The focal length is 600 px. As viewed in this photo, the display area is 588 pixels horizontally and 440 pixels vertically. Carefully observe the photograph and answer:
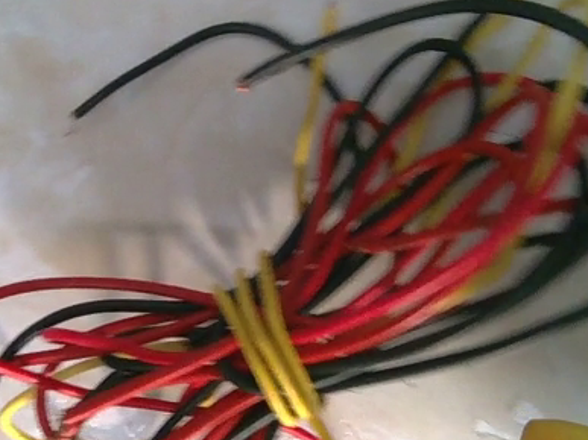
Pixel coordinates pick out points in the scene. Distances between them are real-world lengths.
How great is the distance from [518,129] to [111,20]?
12.7 centimetres

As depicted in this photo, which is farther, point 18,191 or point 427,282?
point 18,191

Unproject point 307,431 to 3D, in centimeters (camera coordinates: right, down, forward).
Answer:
(0.4, 6.1, 17.4)

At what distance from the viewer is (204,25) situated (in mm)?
184

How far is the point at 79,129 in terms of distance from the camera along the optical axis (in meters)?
0.19

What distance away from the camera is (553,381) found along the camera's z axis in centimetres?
16.7

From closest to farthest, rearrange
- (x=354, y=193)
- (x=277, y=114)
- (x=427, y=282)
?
(x=427, y=282)
(x=354, y=193)
(x=277, y=114)

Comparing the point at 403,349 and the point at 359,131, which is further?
the point at 359,131

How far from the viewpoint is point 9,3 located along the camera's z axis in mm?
194

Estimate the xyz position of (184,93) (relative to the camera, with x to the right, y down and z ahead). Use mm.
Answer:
(-34, -40, 184)

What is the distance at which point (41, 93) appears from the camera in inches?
7.53

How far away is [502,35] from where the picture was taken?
0.566ft

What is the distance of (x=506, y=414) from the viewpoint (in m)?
0.17

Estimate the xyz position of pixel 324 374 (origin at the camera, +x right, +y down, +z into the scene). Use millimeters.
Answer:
(6, 33, 130)

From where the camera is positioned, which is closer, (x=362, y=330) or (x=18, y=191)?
(x=362, y=330)

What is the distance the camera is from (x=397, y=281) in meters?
0.17

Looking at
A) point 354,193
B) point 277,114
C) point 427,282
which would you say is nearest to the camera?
point 427,282

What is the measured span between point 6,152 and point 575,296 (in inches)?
7.00

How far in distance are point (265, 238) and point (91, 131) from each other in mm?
67

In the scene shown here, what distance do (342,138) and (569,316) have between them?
7.3cm

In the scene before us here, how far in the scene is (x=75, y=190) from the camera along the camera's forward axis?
0.19 meters

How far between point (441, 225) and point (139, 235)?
0.300 feet
